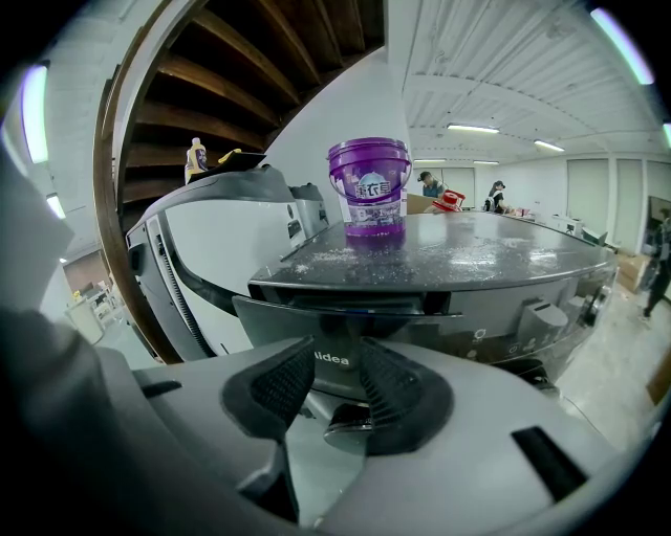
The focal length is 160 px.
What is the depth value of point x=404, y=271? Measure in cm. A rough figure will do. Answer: 14 centimeters
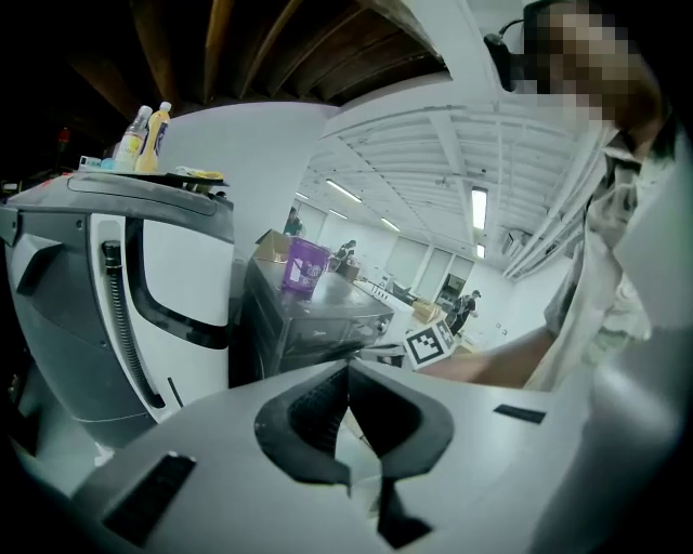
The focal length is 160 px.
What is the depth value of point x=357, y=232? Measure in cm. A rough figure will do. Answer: 528 centimeters
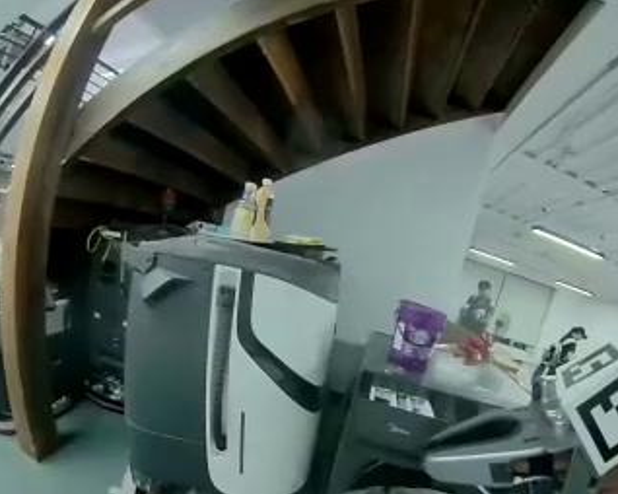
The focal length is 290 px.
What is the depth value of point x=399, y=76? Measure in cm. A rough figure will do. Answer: 153 centimeters
